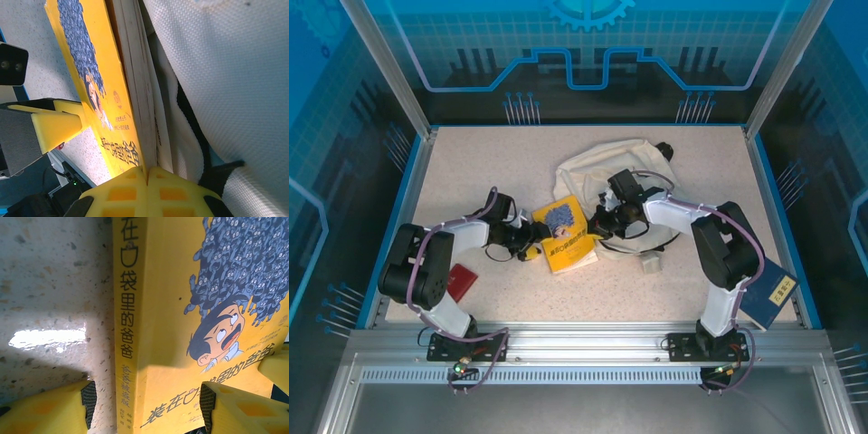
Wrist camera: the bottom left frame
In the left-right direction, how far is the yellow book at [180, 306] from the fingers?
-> Right by 1.4 centimetres.
